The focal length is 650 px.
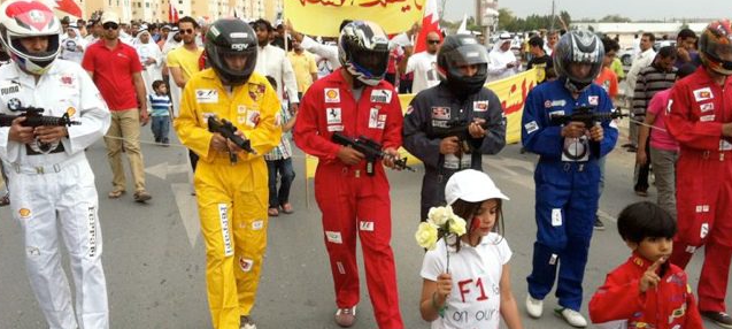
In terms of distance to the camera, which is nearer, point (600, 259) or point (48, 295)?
point (48, 295)

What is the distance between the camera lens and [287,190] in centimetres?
770

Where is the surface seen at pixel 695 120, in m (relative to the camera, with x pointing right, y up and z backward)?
(2.30, 0.31, -4.53)

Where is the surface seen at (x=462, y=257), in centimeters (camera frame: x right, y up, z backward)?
(48, -46, -323)

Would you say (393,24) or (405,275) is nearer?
(405,275)

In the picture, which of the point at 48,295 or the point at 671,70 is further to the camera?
the point at 671,70

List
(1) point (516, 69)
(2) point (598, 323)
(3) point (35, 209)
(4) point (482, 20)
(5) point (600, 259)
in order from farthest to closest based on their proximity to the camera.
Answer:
(4) point (482, 20)
(1) point (516, 69)
(5) point (600, 259)
(3) point (35, 209)
(2) point (598, 323)

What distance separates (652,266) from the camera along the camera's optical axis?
9.54ft

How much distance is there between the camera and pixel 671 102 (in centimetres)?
467

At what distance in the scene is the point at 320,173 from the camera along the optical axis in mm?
4466

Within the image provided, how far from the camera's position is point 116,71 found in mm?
7830

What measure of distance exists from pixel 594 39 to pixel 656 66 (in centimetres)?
472

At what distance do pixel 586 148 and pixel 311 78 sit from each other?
22.1ft

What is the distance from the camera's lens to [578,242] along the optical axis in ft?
14.9

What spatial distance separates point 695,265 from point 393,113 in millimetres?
3408

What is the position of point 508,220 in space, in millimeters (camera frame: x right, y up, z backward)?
(1599, -625, -7312)

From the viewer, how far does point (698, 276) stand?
5603 mm

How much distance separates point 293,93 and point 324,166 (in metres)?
3.62

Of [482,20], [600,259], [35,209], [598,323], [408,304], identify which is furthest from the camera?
[482,20]

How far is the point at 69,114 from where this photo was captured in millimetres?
3992

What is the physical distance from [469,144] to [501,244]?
1109 millimetres

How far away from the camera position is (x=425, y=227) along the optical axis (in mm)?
2845

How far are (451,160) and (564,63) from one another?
1.01 metres
